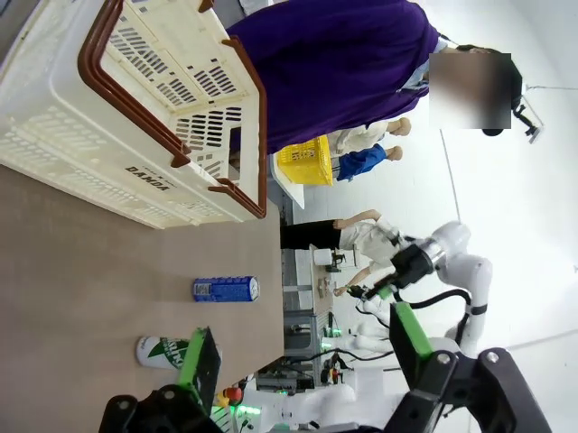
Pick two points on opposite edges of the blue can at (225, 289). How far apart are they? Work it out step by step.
True size ≈ 4.3 cm
Endpoints: (225, 277), (225, 301)
Size in the image = 301 − 277 = 24 px
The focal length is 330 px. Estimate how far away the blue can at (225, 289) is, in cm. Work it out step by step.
Depth = focal length × true size / size in the image = 330 × 4.3 / 24 = 59.1 cm
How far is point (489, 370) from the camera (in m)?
0.082
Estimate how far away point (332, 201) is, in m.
3.539
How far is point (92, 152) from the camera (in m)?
0.232
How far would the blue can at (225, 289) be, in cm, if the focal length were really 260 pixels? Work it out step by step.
Depth = focal length × true size / size in the image = 260 × 4.3 / 24 = 46.6 cm
